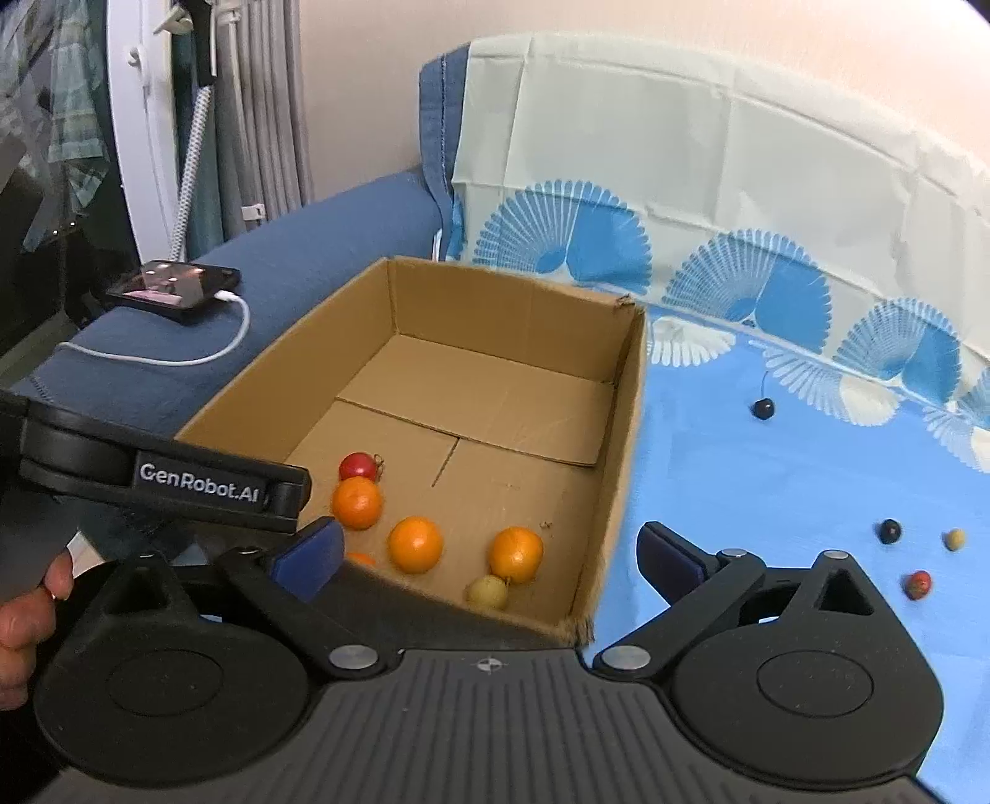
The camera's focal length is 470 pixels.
i need to know: does the box at [493, 389] go farther from the camera or closer to the camera when it's moved to the orange at [513, 554]? closer
Is the orange at [513, 554] to the left or right of the red fruit at [359, 464] in the image? right
Starting from the orange at [513, 554], which way in the image do you go to reach the box at [493, 389]: up or down? up
Can you confirm whether the orange at [513, 554] is narrower than 84 mm? Write 1 for yes and 0 for no. 1
